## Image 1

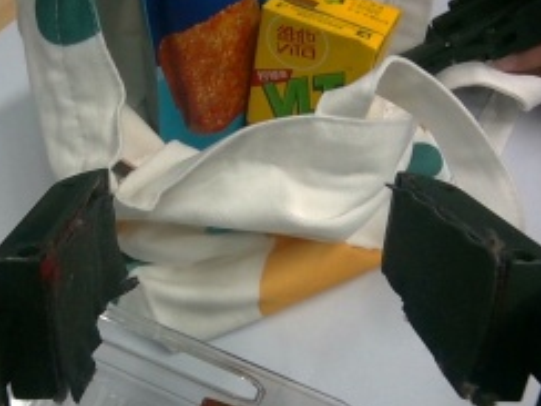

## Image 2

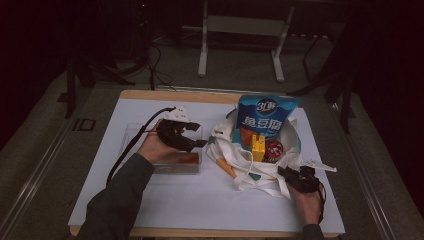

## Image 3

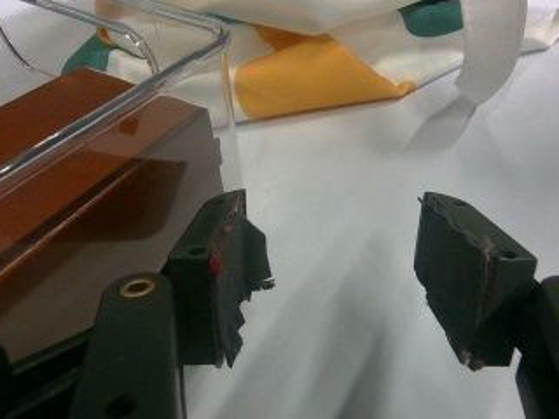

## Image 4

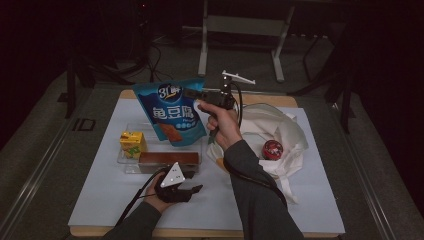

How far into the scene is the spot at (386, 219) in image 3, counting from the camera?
15.4 cm
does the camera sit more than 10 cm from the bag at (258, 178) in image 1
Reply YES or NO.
YES
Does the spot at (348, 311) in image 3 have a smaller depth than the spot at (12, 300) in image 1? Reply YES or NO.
NO
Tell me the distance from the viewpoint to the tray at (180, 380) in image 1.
23.4 cm
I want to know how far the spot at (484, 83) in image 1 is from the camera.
33.4 cm
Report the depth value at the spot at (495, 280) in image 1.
7.6 cm
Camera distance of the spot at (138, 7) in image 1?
21.2 cm
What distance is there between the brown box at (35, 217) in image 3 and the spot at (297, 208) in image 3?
9.9 cm
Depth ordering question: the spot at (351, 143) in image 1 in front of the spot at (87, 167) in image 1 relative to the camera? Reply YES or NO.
NO
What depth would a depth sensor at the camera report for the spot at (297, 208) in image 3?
15.8 cm
